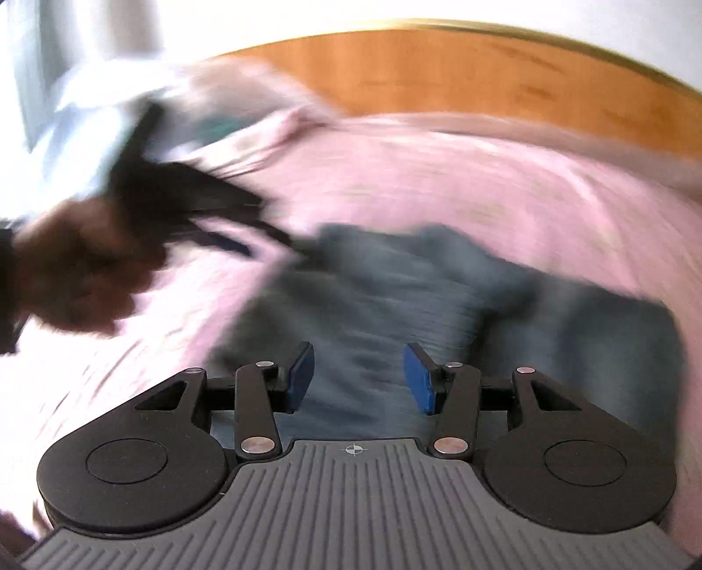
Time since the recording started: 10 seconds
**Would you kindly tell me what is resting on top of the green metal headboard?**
The headboard is brown and looks wooden

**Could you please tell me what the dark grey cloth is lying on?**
On the pink bedspread

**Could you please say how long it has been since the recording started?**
It has been 10 seconds since the recording started.

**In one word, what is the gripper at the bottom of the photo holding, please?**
Nothing

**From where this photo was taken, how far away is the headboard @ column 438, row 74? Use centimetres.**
approximately 42.1 cm

